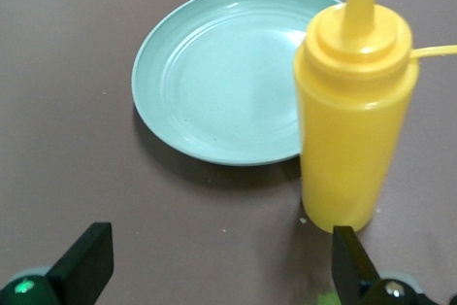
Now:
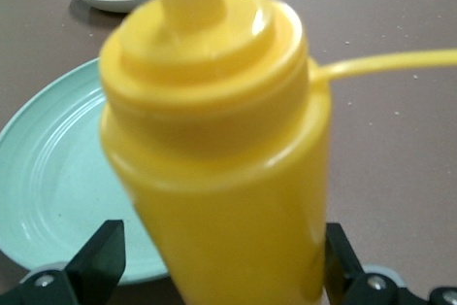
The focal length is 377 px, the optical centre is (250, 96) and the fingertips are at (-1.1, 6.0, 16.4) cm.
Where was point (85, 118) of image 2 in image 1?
[190, 47]
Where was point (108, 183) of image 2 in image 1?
[216, 98]
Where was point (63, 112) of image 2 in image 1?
[174, 40]
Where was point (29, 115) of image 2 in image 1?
[152, 42]
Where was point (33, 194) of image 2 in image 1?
[165, 104]
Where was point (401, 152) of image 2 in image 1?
[443, 87]
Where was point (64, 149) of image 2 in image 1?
[178, 71]
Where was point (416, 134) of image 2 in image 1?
out of view
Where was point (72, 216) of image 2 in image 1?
[195, 121]
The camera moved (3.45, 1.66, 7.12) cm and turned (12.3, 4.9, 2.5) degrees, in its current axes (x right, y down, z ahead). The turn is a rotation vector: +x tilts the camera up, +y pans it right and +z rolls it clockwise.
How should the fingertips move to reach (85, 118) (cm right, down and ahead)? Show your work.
In image 1: (190, 47)
Lens distortion: small
Corrected for the turn = (190, 47) rotated by (-12.3, -4.9, -2.5) degrees = (156, 132)
Shift in x = 156 − 85 = 71 px
Pixels from centre = 156 − 250 = -94 px
Depth = (focal length × move right − pixels from centre × move ahead) / shift = (377 × 3.45 − (-94) × 7.12) / 71 = (1300.65 − (-669.28)) / 71 = 1969.93 / 71 = 27.7 cm
Right of the camera = (x − centre x) × depth / focal length = (85 − 250) × 27.7 / 377 = -12.1 cm
Down from the camera = (y − centre y) × depth / focal length = (118 − 96) × 27.7 / 377 = 1.6 cm
From the fingertips = (right, down, depth) − fingertips = (-12.1, 1.6, 27.7) − (-1.1, 6.0, 16.4) = (-11.0, -4.4, 11.3) cm
Would closing now pinch that exact spot? no
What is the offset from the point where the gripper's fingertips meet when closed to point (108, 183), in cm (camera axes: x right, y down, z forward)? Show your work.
In image 1: (216, 98)
Lens distortion: small
Corrected for the turn = (216, 98) rotated by (-12.3, -4.9, -2.5) degrees = (184, 183)
Shift in x = 184 − 108 = 76 px
Pixels from centre = 184 − 250 = -66 px
Depth = (focal length × move right − pixels from centre × move ahead) / shift = (377 × 3.45 − (-66) × 7.12) / 76 = (1300.65 − (-469.92)) / 76 = 1770.57 / 76 = 23.3 cm
Right of the camera = (x − centre x) × depth / focal length = (108 − 250) × 23.3 / 377 = -8.8 cm
Down from the camera = (y − centre y) × depth / focal length = (183 − 96) × 23.3 / 377 = 5.4 cm
From the fingertips = (right, down, depth) − fingertips = (-8.8, 5.4, 23.3) − (-1.1, 6.0, 16.4) = (-7.7, -0.6, 6.9) cm
Would closing now pinch that exact spot? no
